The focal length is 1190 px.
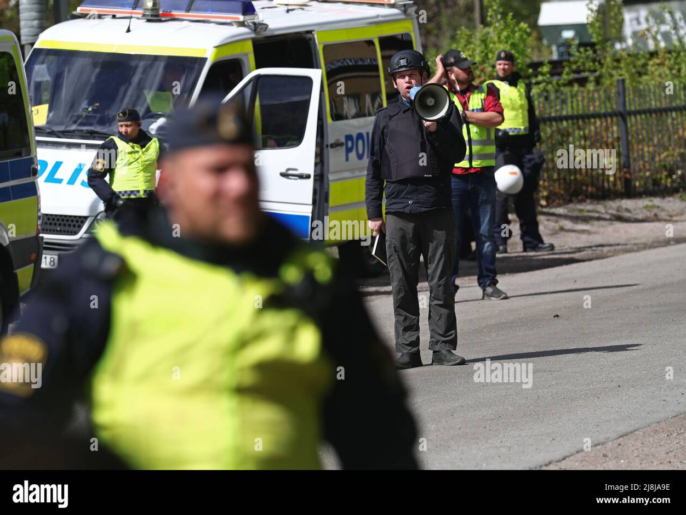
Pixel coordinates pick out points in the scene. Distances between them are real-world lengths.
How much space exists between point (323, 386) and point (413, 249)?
17.7ft

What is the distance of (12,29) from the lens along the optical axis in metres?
28.5

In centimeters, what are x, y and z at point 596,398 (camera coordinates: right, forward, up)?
(144, 675, -80)

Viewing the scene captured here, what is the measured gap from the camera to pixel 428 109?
24.6 ft

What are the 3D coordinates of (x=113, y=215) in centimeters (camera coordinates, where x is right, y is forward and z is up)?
(-193, 1000, 35)

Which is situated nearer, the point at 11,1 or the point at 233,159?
the point at 233,159

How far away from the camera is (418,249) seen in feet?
25.2

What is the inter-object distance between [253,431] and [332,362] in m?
0.22

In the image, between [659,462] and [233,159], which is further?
[659,462]

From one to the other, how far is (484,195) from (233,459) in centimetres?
765

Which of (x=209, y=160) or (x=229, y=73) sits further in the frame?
(x=229, y=73)

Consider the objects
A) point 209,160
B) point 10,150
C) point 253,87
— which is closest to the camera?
point 209,160

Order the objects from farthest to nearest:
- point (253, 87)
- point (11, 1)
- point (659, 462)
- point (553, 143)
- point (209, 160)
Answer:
1. point (11, 1)
2. point (553, 143)
3. point (253, 87)
4. point (659, 462)
5. point (209, 160)

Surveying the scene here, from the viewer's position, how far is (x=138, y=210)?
2.32m

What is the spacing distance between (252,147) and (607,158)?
16.2 m

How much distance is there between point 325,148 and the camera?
11077mm

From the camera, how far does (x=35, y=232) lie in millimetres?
9247

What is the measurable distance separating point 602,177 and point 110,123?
9.22 metres

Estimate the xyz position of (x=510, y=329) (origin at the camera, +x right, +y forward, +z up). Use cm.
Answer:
(129, 913, -55)

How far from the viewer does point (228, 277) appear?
2.13m

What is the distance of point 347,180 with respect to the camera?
11.4 meters

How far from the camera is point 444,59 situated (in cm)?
954

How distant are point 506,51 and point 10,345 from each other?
1066 centimetres
